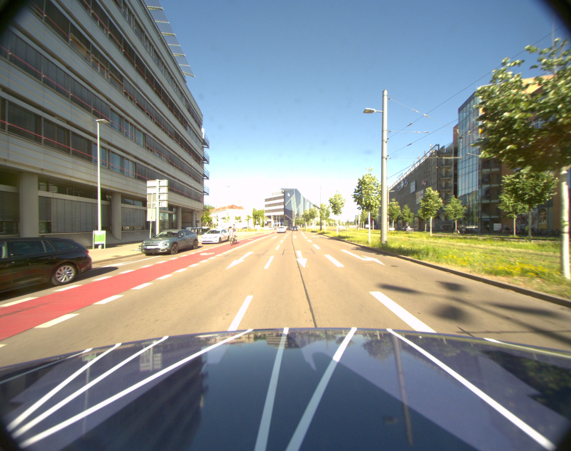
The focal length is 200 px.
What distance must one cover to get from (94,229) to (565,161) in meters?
22.9

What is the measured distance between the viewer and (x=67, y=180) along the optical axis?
1183 cm

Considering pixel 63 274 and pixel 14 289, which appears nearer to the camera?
pixel 14 289

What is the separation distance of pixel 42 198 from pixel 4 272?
411 inches

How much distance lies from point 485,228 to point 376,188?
45904mm

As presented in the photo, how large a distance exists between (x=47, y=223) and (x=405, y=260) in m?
19.3

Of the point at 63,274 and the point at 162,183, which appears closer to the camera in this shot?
the point at 63,274

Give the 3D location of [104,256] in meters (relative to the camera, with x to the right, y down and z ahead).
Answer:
(-10.52, 1.65, 11.60)

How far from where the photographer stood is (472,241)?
17.9 meters

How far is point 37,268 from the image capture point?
5255mm

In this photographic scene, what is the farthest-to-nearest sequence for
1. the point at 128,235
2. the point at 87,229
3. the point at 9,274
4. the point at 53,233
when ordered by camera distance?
1. the point at 128,235
2. the point at 87,229
3. the point at 53,233
4. the point at 9,274

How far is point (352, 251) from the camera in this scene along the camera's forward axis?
12405 mm

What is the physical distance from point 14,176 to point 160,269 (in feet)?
32.5

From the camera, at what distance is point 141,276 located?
7.28 metres

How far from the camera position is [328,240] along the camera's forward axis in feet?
68.6

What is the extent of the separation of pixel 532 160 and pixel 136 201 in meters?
25.6

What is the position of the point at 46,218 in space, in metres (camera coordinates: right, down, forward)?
(-13.99, -0.56, 11.69)

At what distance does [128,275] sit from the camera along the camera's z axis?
24.5ft

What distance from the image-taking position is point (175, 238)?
12.5 meters

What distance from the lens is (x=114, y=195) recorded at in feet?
53.1

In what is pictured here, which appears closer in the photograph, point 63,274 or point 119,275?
point 63,274

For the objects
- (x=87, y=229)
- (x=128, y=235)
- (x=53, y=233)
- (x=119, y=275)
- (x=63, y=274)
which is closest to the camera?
(x=63, y=274)

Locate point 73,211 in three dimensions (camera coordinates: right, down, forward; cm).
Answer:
(-1414, -105, 1327)
